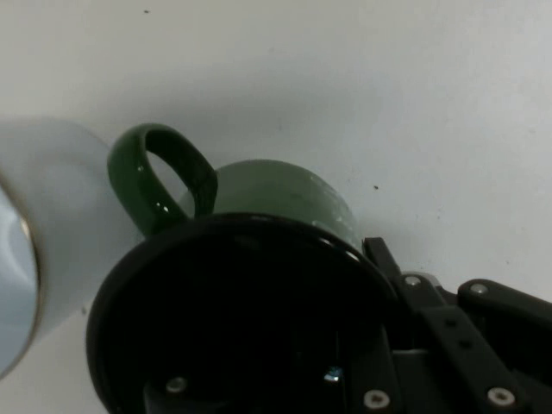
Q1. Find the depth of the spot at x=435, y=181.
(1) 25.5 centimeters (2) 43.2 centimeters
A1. 1

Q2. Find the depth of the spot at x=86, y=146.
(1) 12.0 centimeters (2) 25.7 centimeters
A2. 2

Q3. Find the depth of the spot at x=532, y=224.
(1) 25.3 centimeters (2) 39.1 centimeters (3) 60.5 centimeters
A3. 1

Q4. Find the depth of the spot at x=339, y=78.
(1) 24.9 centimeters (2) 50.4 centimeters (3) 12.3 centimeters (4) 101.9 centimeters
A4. 1

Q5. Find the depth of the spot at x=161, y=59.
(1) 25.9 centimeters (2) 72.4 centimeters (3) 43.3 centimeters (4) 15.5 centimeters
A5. 1

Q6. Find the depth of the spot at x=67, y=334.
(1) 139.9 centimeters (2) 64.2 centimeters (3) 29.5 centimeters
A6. 3

